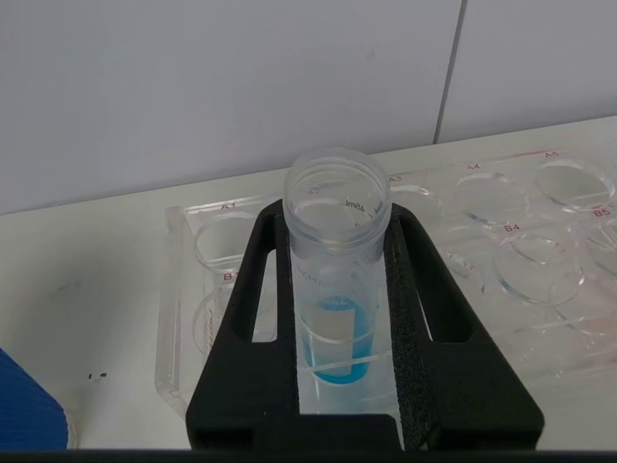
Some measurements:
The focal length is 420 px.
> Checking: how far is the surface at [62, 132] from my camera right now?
0.257 m from the camera.
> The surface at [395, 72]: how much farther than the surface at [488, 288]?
By about 0.062 m.
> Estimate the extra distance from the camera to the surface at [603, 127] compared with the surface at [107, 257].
0.046 m, approximately.
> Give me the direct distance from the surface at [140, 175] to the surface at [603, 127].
Around 0.353 m, point to point.
